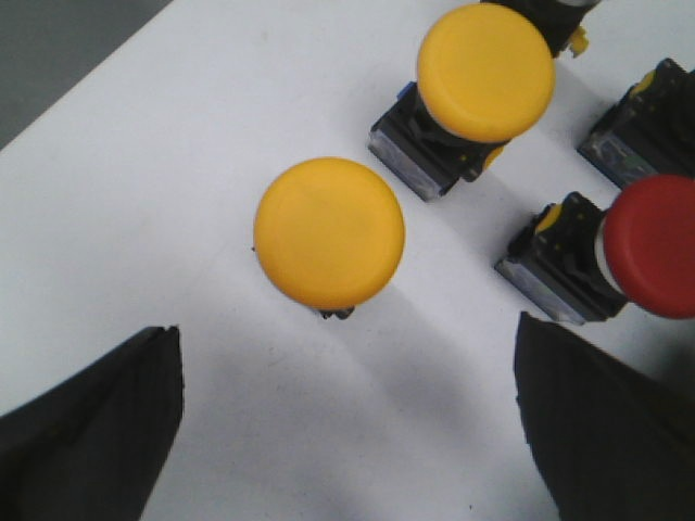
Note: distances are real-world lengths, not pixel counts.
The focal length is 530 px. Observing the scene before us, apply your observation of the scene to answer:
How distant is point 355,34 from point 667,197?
0.437 feet

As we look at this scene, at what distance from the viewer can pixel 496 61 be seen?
0.142 meters

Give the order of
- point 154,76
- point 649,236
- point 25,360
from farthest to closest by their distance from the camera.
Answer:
1. point 154,76
2. point 25,360
3. point 649,236

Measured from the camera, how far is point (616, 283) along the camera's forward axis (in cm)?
15.0

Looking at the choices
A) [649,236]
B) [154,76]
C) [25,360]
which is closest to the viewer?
[649,236]

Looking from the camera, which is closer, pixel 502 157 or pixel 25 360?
pixel 25 360

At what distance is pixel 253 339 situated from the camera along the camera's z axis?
19.6 cm

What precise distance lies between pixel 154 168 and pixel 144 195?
0.011 meters

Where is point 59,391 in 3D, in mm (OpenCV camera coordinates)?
(-42, 23, 78)

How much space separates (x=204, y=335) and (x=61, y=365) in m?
0.049

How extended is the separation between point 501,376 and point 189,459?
11.8 centimetres

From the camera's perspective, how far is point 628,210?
0.142m

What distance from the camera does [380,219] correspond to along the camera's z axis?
0.132 meters

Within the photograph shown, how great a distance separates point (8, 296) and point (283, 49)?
137mm

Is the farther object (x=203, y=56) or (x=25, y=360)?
(x=203, y=56)

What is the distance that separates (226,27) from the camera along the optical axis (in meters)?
0.213

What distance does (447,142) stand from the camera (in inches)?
6.47

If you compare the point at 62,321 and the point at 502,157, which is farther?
the point at 502,157

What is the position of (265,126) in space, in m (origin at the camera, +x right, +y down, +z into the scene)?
(-0.032, -0.043, 0.209)

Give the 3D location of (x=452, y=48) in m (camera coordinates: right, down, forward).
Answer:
(0.027, -0.050, 0.142)

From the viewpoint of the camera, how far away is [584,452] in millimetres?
89

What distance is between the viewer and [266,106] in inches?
8.26

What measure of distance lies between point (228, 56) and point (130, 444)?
161 millimetres
